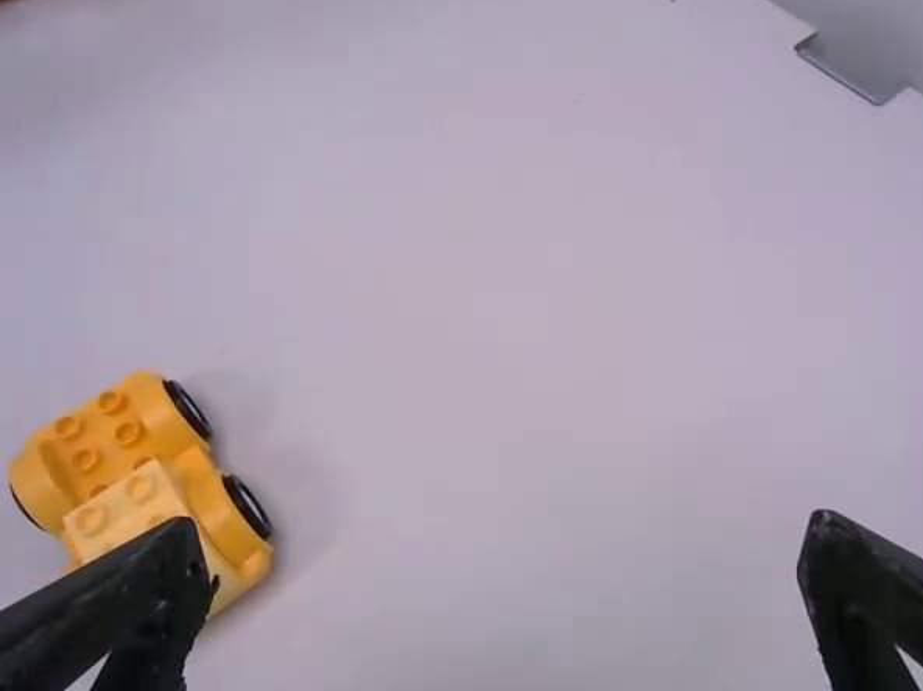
What is the forward (approach-axis) distance from the jaw tips to the car @ (114, 439)? [meters] Number only.
0.108
whats the distance gripper tips -> the paler yellow block @ (129, 509)
[meters] Number only.
0.155
The car @ (114, 439), left or right of the fingertips, and how much? [meters] Number only. Positive means right.
-0.141
